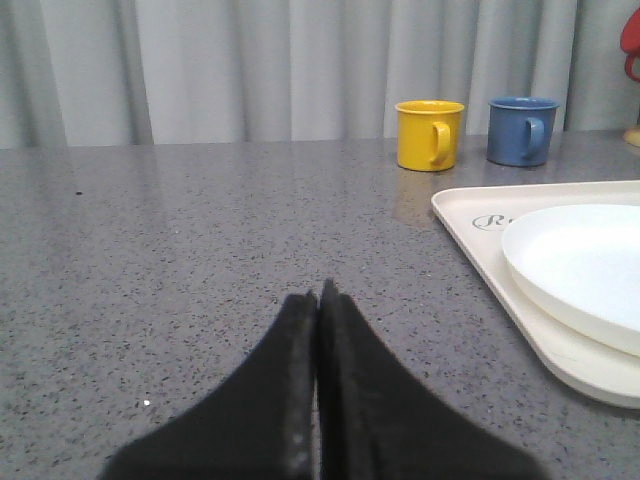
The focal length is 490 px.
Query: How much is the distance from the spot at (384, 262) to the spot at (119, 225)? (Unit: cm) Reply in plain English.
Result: 24cm or so.
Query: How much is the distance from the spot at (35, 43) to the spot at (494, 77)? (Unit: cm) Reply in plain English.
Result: 62cm or so.
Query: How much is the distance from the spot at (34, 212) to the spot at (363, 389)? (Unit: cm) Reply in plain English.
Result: 48cm or so.
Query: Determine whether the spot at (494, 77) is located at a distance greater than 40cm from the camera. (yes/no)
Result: yes
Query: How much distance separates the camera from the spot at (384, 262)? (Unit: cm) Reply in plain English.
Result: Close to 35cm.
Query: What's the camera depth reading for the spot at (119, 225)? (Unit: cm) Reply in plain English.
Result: I'd estimate 43cm.
